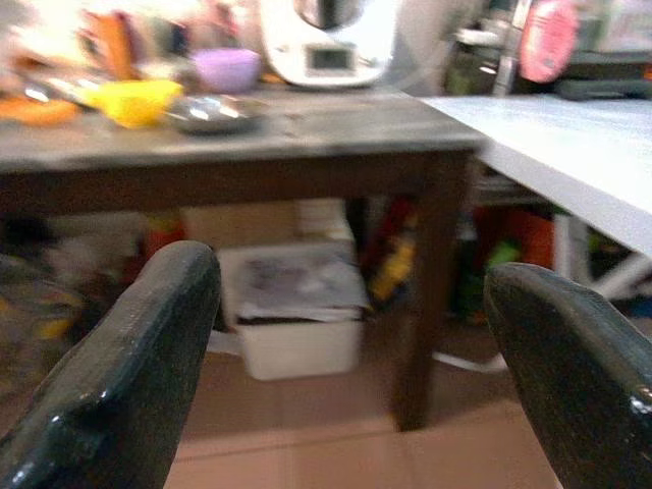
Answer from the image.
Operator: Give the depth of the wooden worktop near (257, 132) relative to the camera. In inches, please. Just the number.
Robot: 23.9
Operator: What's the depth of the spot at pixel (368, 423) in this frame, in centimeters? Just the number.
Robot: 98.3
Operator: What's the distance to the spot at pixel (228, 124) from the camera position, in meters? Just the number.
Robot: 0.587
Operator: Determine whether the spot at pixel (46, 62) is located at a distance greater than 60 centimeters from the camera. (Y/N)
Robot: Y
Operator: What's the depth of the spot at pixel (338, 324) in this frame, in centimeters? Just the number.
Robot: 100.4
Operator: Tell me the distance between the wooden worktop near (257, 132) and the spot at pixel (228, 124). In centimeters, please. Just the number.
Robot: 4.3
